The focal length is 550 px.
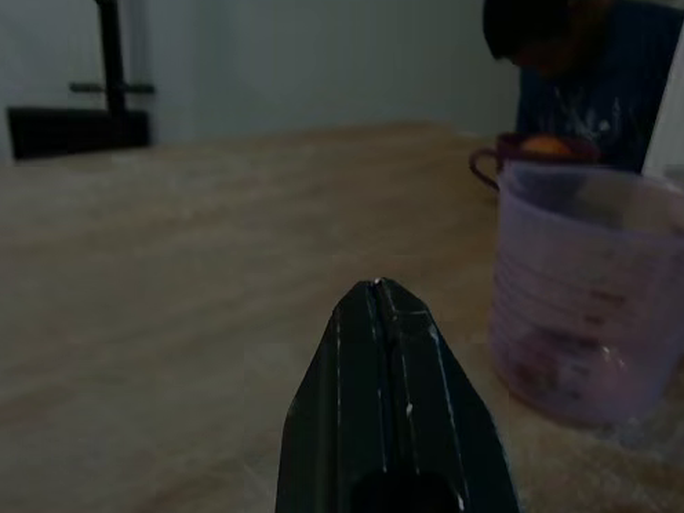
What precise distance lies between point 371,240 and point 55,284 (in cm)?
23.9

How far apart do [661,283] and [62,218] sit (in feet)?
1.434

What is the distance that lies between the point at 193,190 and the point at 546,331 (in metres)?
0.392

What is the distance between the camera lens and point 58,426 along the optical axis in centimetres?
24.6

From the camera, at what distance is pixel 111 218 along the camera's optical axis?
18.48 inches

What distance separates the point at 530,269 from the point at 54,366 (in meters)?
0.241

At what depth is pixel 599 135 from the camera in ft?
3.483

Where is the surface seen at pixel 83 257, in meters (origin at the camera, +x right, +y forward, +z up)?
(-0.187, 0.397, -0.001)

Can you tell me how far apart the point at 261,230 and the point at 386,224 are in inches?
4.46

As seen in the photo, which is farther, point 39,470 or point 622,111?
point 622,111

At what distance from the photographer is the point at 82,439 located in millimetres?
240

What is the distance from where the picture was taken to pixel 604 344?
0.808ft

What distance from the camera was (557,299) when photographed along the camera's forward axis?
0.807ft

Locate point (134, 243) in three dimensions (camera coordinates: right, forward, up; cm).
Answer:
(-16.0, 42.6, 1.0)

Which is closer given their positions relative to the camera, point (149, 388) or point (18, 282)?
point (149, 388)

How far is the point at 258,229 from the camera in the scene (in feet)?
1.541

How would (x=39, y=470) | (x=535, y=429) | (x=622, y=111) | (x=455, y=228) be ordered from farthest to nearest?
(x=622, y=111) > (x=455, y=228) > (x=535, y=429) > (x=39, y=470)

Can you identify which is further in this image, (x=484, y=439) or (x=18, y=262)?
(x=18, y=262)

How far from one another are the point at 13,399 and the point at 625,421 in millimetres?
296

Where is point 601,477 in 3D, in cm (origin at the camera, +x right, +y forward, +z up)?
(11.3, 24.4, -9.6)

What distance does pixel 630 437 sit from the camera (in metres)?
0.268

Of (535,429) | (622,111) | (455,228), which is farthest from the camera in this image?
(622,111)

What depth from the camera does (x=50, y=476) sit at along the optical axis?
0.724ft
